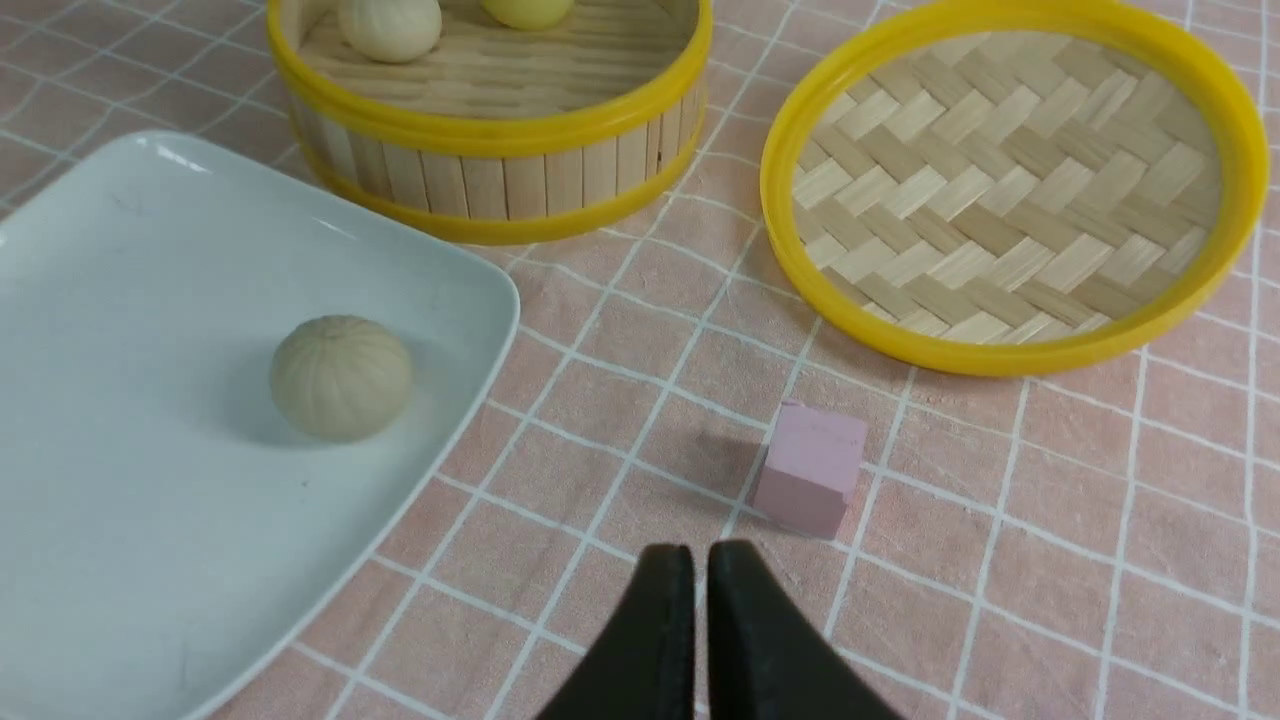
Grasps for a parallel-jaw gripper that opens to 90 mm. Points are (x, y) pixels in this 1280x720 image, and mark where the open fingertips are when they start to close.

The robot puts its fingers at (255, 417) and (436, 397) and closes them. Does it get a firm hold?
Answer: Yes

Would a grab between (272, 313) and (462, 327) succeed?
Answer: No

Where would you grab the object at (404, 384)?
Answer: [[250, 426], [439, 368]]

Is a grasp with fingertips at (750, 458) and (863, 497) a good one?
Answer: Yes

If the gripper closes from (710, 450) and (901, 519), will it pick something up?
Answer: Yes

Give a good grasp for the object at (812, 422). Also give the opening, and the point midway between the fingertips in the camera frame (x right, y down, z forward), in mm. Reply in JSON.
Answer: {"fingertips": [[737, 459], [873, 501]], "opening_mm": 56, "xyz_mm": [58, 42, 364]}

